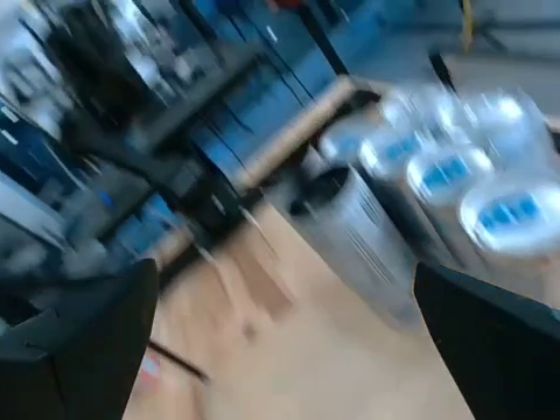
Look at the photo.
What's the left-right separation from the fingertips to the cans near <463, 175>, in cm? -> Right: 11 centimetres.
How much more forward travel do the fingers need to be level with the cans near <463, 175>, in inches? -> About 5 inches.
